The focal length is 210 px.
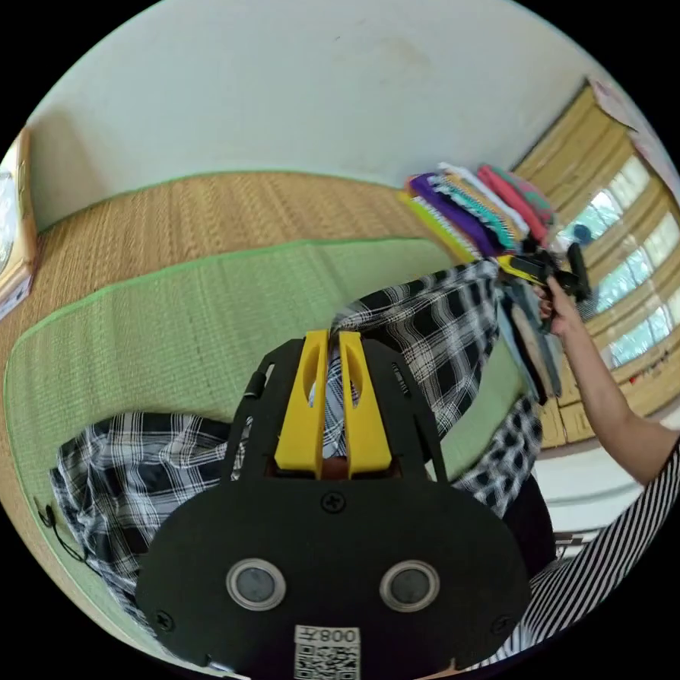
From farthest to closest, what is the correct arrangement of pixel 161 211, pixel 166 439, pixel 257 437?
pixel 161 211 → pixel 166 439 → pixel 257 437

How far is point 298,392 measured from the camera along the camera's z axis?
0.270 feet

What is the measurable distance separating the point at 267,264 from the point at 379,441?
0.30 metres

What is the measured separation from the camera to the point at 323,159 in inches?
17.34

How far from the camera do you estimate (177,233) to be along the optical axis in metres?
0.26

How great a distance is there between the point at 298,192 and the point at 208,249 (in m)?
0.26

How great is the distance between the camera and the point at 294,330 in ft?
0.91

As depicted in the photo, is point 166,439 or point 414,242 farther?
point 414,242

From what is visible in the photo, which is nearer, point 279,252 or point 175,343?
point 175,343

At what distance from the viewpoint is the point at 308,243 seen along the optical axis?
1.149ft

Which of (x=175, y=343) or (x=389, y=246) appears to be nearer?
(x=175, y=343)

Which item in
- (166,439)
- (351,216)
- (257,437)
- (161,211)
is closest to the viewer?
(257,437)

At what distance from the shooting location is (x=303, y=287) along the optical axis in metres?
0.31

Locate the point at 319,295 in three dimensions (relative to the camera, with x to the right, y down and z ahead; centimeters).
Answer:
(-3.0, -6.7, 31.5)

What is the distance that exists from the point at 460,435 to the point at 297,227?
0.47m

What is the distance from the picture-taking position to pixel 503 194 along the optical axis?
0.60 metres

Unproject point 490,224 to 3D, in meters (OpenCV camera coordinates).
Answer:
(0.447, -0.339, 0.487)

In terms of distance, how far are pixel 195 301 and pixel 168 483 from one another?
0.707 ft

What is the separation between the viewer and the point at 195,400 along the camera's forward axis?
0.638 ft

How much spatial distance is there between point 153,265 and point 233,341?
176 mm

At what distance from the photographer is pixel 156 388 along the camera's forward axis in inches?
7.05

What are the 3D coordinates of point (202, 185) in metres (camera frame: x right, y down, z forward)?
(-0.277, -0.317, 0.312)

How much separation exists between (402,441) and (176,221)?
1.394 ft
